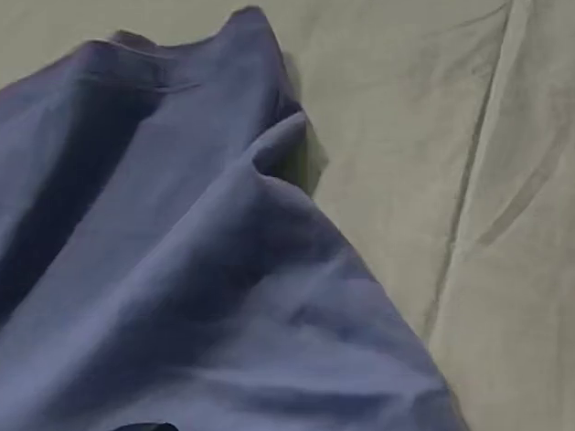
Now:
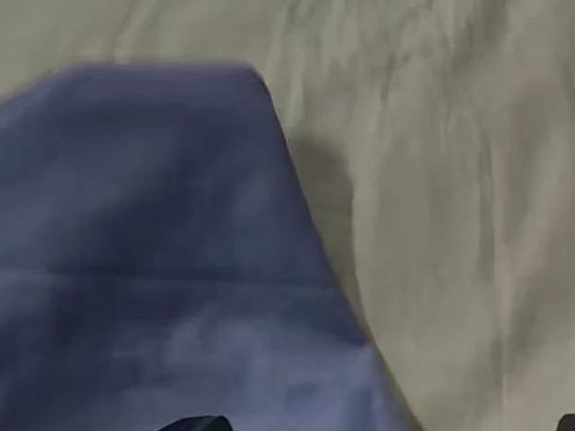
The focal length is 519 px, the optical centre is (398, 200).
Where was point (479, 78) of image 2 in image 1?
out of view
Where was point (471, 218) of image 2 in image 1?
out of view
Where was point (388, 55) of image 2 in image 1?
out of view
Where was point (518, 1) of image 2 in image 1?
out of view
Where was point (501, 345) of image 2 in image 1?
out of view
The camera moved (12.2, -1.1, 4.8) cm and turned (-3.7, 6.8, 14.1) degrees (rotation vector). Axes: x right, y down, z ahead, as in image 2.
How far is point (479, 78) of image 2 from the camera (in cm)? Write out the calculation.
Match in image 1: out of view, so can't triangulate
Estimated depth ≈ 21.1 cm
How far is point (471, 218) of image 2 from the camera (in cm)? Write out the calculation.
Match in image 1: out of view, so can't triangulate
Estimated depth ≈ 17.2 cm
